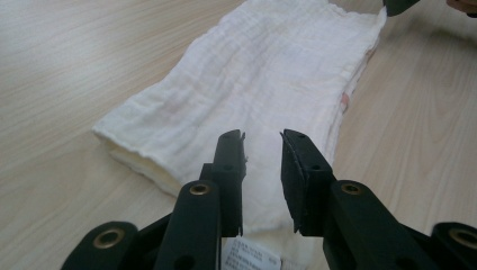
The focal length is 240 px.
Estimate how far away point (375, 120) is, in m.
0.202
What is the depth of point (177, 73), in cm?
17.5
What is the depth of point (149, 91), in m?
0.161
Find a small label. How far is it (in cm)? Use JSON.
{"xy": [251, 258], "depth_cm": 11.6}
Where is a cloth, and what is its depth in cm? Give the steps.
Pixel: (270, 84)
Opposite edges: (190, 44), (336, 141)
Size in the image = sqrt((336 - 190)^2 + (141 - 44)^2) = 175 px
Physical size: about 13.7 cm
Depth = focal length * physical size / size in the image = 240 * 13.7 / 175 = 18.8 cm
